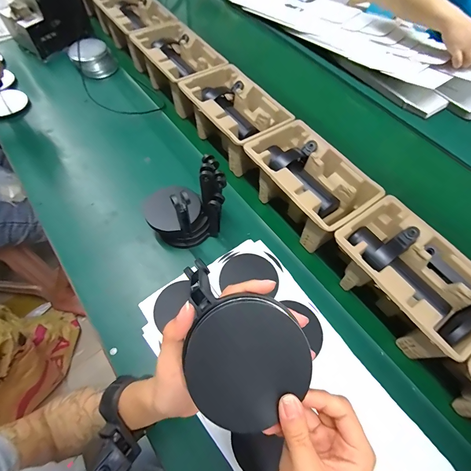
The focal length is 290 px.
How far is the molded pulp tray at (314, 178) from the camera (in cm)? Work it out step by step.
Edges: (245, 143), (331, 238)
Real span ~ 24.6 cm
Span in the image = sqrt((331 - 245)**2 + (238 - 143)**2) = 128 px
Distance from the camera = focal length * real span / span in the image = 290 * 24.6 / 128 = 55.7 cm
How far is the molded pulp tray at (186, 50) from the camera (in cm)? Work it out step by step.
Edges: (129, 37), (226, 61)
Real span ~ 25.4 cm
Span in the image = sqrt((226 - 129)**2 + (61 - 37)**2) = 100 px
Distance from the camera = focal length * real span / span in the image = 290 * 25.4 / 100 = 73.7 cm
